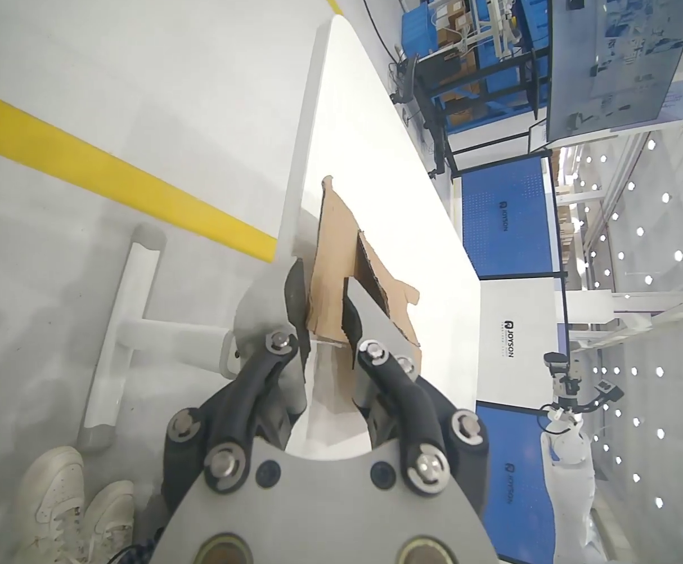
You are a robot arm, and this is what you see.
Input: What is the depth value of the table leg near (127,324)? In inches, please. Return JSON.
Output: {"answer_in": 20.3}
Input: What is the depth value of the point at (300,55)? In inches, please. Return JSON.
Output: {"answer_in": 44.8}
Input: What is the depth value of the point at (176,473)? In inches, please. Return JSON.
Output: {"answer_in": 2.3}
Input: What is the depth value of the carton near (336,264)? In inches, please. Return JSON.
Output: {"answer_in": 5.9}
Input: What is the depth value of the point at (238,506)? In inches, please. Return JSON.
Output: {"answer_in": 2.0}
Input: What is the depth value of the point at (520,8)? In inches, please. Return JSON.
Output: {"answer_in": 84.6}
